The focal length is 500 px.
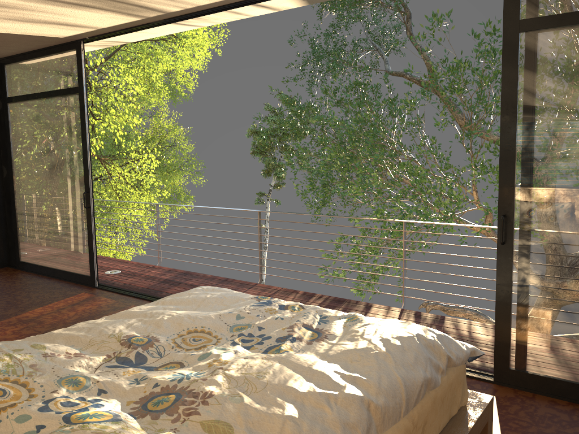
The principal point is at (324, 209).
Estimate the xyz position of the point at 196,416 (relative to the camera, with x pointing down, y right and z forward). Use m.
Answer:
(0.58, -0.36, 1.40)

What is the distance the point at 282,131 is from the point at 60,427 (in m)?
23.9

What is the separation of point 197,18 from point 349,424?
390cm

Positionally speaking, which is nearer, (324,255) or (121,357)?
(121,357)

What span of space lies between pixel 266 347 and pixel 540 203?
1665 millimetres

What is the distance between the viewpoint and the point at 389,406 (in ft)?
5.32

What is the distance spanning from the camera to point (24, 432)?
1.33 meters

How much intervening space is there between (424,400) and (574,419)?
122 cm

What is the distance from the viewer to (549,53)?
2.60 m

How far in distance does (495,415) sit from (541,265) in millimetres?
830

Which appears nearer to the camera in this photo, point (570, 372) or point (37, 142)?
point (570, 372)

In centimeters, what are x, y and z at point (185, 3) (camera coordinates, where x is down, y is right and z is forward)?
(-149, -100, 361)

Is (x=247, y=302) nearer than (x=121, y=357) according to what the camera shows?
No

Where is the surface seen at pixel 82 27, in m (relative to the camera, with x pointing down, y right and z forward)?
(-1.53, -2.03, 4.21)

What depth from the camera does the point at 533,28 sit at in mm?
2628

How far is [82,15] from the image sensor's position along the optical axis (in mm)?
3681

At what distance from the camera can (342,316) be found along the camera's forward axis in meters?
2.35

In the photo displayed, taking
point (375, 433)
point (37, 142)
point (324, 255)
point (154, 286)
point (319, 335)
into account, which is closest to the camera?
point (375, 433)

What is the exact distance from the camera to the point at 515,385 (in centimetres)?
286

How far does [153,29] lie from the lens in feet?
15.5

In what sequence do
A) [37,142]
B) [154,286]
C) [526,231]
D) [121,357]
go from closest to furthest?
1. [121,357]
2. [526,231]
3. [154,286]
4. [37,142]

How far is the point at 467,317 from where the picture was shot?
12052 mm

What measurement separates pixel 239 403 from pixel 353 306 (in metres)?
3.03
